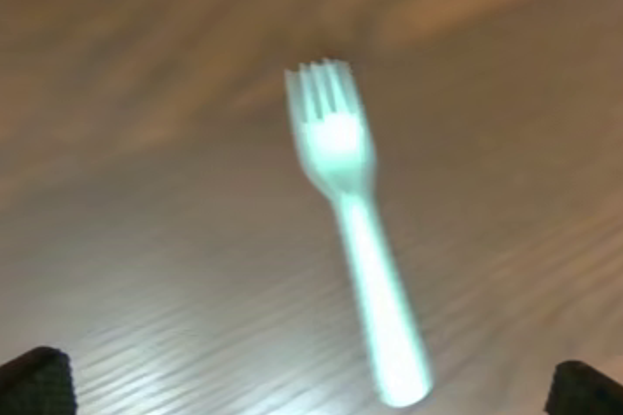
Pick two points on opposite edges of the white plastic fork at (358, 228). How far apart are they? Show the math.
Real size ≈ 16.5 cm
Edge pixels: (311, 65), (409, 405)
Size in pixels = √((409 - 311)² + (405 - 65)²) = 354 px
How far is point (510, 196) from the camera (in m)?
0.26
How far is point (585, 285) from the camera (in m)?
0.27
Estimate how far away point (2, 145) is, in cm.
22.8
